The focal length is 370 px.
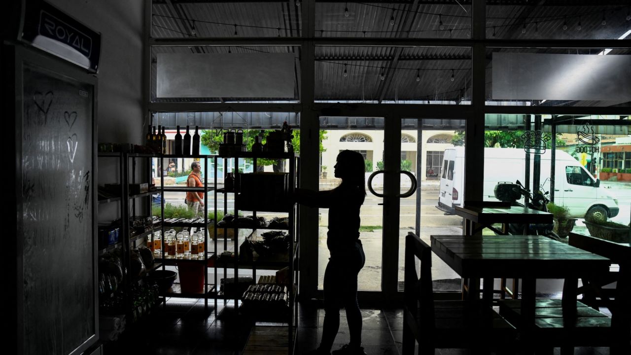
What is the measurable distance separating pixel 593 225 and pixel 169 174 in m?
5.12

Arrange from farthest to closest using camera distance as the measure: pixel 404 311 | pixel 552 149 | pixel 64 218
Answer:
pixel 552 149 → pixel 404 311 → pixel 64 218

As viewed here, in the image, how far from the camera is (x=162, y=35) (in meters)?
4.55

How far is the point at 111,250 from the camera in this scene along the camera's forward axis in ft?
10.7

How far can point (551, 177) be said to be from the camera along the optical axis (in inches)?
173

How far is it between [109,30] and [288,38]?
1.90m

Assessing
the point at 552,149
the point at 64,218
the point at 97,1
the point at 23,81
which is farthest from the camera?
the point at 552,149

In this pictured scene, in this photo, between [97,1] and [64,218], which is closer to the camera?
[64,218]

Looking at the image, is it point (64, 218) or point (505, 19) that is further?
point (505, 19)

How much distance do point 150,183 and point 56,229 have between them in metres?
2.25

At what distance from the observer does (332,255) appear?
2854mm

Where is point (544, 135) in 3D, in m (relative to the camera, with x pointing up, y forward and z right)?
(0.50, 4.37, 2.73)

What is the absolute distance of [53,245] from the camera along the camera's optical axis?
1.94m

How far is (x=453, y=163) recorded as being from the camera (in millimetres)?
4477

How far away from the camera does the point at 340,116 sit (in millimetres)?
4391

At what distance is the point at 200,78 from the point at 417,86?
2.67m

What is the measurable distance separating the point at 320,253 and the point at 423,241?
95.8 inches

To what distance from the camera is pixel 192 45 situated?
4496mm

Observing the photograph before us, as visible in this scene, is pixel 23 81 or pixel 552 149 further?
pixel 552 149

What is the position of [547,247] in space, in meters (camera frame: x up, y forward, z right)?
(-0.48, 2.54, 1.60)

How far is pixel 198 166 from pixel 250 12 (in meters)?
1.98

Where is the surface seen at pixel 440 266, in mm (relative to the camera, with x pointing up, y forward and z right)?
(-1129, 4641, 1577)

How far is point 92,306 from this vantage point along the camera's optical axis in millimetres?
2342
